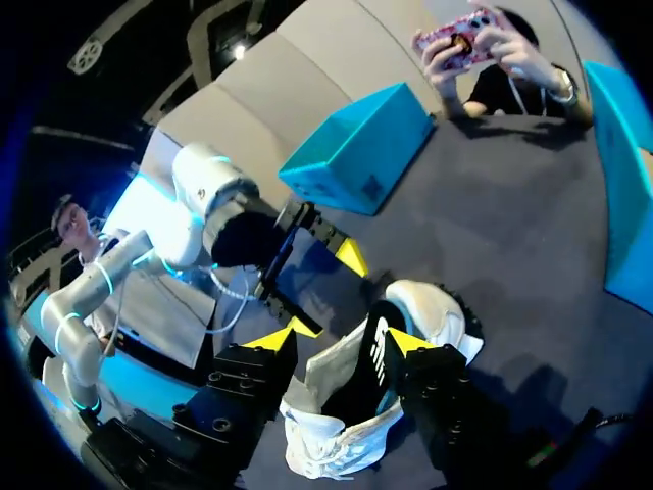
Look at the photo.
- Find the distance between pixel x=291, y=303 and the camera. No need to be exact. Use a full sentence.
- The distance between the lens and pixel x=291, y=303 is 25 cm.
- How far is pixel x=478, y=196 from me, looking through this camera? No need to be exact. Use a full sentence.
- Looking through the camera, pixel x=478, y=196 is about 27 cm away.
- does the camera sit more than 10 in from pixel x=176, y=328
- Yes
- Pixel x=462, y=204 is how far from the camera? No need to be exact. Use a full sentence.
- Measured from the camera, pixel x=462, y=204 is 28 cm away.
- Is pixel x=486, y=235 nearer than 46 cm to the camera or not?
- Yes
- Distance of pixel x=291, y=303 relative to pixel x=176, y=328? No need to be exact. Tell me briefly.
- Straight-line distance, pixel x=176, y=328 to pixel x=291, y=303: 80 cm.
